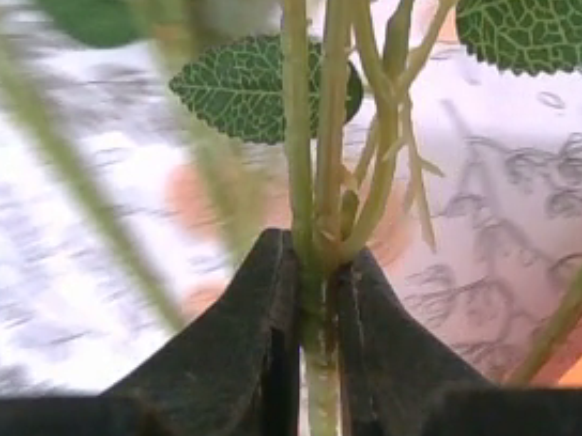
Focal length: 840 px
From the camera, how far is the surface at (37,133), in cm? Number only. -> 26.0
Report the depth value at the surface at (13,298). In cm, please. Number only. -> 28.8
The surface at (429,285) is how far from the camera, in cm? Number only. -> 25.7
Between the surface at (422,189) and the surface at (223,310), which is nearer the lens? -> surface at (223,310)
